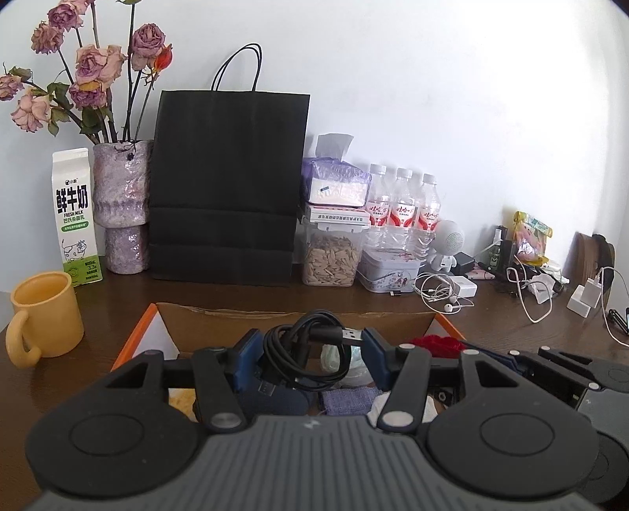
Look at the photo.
Q: At what distance from the camera does the blue cloth at x=346, y=399 appear? Answer in a sentence.
A: That's 26.7 centimeters.
Q: Which of these is closer to the viewer: the dark brown wooden table at x=491, y=326 or the plain white wall at x=433, y=98? Tell me briefly.
A: Going with the dark brown wooden table.
Q: Camera-to-cardboard box at x=249, y=319 range? Tell me briefly.
A: Approximately 29.9 centimeters.
Q: Estimate the real-world distance between the dark brown wooden table at x=491, y=326 and the blue cloth at x=346, y=399. Answer in a sentence.
A: It's about 34.6 centimeters.
Q: depth from camera for the spot at x=296, y=464
Answer in a sentence.
A: I'd say 4.6 centimeters.
